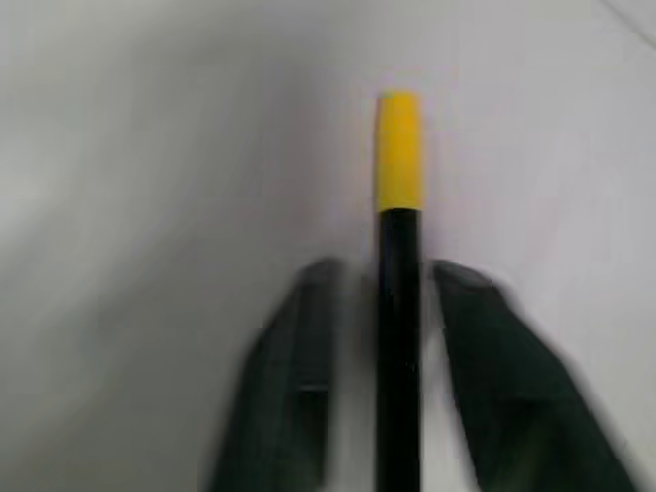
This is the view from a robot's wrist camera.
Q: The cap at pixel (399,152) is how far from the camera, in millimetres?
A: The depth of the cap at pixel (399,152) is 105 millimetres.
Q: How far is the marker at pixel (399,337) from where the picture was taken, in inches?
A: The distance from the camera to the marker at pixel (399,337) is 3.5 inches.
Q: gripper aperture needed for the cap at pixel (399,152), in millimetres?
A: The physical width of the cap at pixel (399,152) comes out to 13 millimetres.
